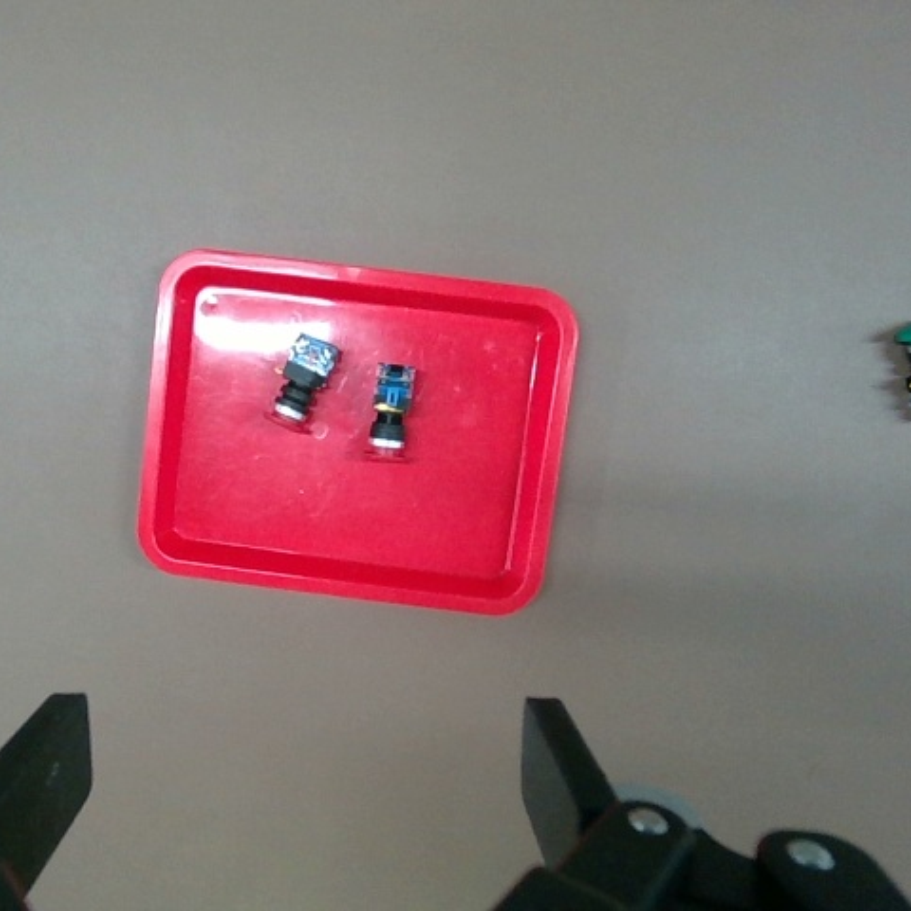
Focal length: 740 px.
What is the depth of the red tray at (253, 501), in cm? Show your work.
Physical span ≈ 33.2 cm
Edge pixels: (149, 407), (558, 456)
Span in the image = √((558 − 149)² + (456 − 407)²) = 412 px
Distance from the camera = focal length × physical span ÷ span in the image = 740 × 33.2 ÷ 412 = 59.6 cm
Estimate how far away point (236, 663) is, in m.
0.642
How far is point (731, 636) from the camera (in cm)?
62.6
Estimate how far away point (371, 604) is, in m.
0.633
